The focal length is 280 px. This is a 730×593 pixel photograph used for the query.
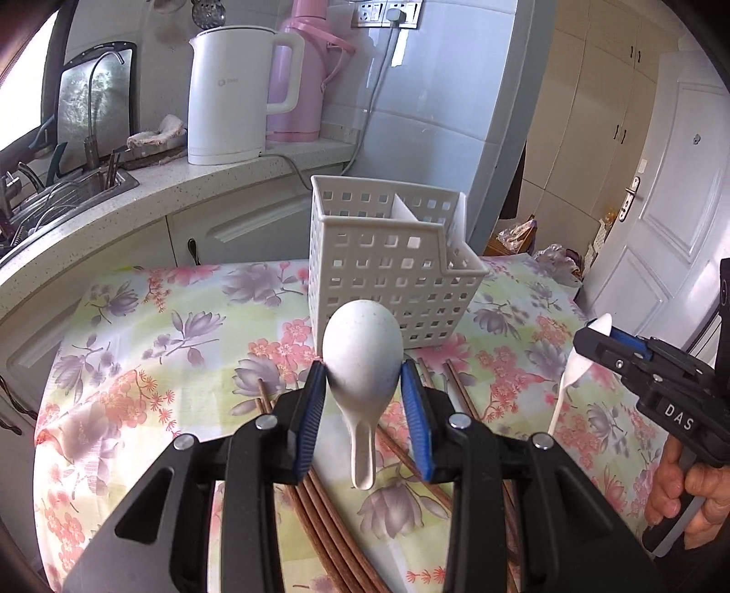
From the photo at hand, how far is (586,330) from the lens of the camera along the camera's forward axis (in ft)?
0.462

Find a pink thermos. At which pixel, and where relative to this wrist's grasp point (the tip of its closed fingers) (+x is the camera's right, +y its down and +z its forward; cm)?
(307,80), offset (-12.2, -51.6, 33.7)

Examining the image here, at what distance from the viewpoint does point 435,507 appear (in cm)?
17.0

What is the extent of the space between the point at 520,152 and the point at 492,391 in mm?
628

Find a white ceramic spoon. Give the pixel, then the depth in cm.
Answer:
[362,351], 11.5 cm

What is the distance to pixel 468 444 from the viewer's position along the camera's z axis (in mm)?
68

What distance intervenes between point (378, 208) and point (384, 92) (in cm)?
45.3

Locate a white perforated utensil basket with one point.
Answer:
(393, 269)

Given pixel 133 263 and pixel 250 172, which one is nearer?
pixel 133 263

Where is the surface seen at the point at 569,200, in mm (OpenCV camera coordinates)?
(1597, -778, 1651)

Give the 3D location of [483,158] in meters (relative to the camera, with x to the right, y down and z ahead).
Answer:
(0.244, -0.290, 0.485)

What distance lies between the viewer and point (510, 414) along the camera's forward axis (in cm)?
24.2

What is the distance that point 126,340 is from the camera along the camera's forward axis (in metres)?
0.222

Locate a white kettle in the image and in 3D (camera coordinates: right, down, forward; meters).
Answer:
(233, 91), at (-0.203, -0.325, 0.315)

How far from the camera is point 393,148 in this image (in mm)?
563

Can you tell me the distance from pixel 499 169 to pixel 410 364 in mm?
703

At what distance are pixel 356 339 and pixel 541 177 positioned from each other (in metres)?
2.311

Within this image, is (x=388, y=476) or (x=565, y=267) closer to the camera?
(x=388, y=476)

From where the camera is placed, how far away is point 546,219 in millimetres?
1842

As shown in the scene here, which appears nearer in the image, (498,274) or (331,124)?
(498,274)

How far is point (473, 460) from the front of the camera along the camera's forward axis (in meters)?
0.061
